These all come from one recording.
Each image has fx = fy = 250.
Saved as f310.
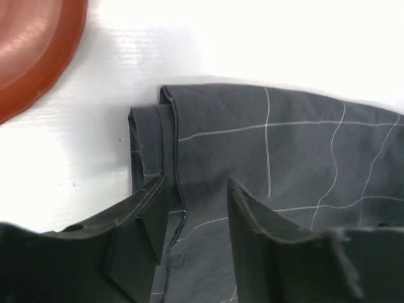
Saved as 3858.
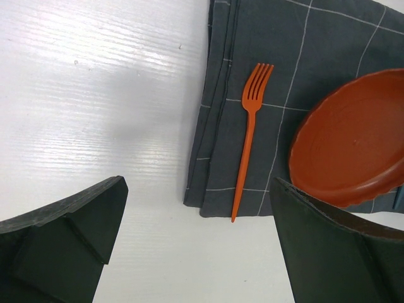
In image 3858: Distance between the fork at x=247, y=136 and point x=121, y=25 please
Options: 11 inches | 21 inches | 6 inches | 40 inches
6 inches

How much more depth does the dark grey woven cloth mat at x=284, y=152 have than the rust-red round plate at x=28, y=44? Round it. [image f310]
3 inches

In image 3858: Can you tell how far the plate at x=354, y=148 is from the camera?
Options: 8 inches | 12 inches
12 inches

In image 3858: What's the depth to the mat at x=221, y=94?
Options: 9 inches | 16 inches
9 inches

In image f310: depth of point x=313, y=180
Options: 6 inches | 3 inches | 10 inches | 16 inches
10 inches

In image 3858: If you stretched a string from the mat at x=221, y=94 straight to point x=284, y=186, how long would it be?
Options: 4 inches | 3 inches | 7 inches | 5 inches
5 inches

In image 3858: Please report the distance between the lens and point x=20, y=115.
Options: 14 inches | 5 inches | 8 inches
8 inches

